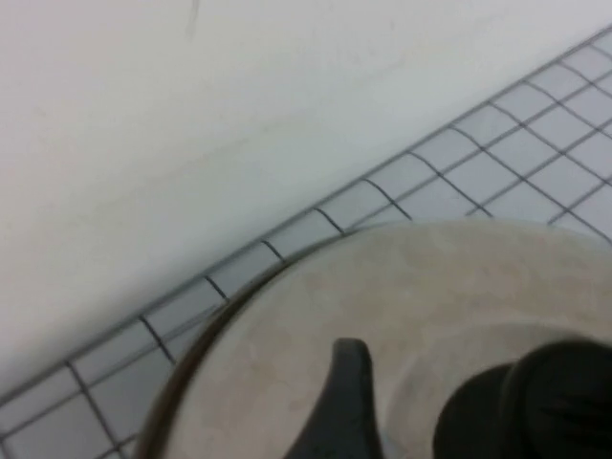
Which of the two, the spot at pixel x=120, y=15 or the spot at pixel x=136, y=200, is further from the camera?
the spot at pixel x=136, y=200
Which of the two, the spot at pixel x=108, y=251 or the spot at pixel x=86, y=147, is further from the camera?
the spot at pixel x=108, y=251
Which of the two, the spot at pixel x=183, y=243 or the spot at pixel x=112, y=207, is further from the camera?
the spot at pixel x=183, y=243
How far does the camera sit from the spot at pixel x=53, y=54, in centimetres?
24.8 centimeters
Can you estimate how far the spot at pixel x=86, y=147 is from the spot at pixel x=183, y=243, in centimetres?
10.2 centimeters
